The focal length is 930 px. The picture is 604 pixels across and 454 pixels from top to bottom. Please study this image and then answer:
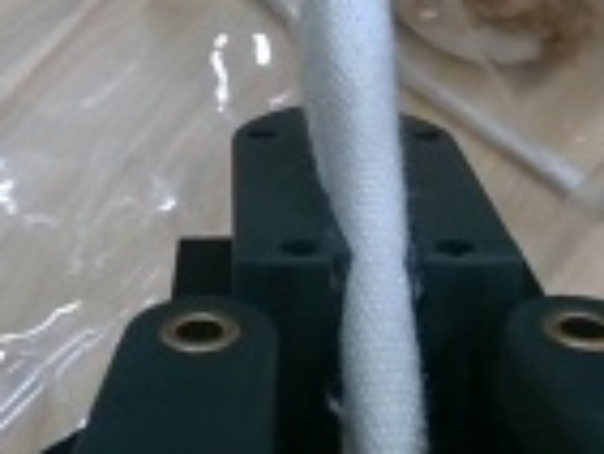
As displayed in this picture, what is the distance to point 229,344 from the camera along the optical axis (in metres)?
0.08

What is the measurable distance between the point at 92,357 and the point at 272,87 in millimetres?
120

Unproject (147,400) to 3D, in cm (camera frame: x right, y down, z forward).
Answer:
(-1.2, 1.3, 7.1)

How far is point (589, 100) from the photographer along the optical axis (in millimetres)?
360

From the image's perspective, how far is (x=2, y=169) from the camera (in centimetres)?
31.3

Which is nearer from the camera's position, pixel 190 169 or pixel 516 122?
pixel 190 169

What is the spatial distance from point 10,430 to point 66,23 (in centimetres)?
15.3

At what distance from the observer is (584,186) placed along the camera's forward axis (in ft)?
1.13

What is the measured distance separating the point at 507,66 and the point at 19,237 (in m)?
0.19

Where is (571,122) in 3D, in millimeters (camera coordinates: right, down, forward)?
(102, -40, 355)

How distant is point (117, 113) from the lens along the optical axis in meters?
0.33

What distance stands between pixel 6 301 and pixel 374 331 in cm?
22.3

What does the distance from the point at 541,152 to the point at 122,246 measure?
0.16m

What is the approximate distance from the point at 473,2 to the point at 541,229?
0.09 m

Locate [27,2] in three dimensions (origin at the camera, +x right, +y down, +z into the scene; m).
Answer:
(-0.103, -0.084, 0.346)

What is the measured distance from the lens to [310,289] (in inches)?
3.61

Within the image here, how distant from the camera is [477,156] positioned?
0.34m

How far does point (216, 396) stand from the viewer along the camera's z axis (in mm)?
72

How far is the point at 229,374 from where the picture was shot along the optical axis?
0.246 feet
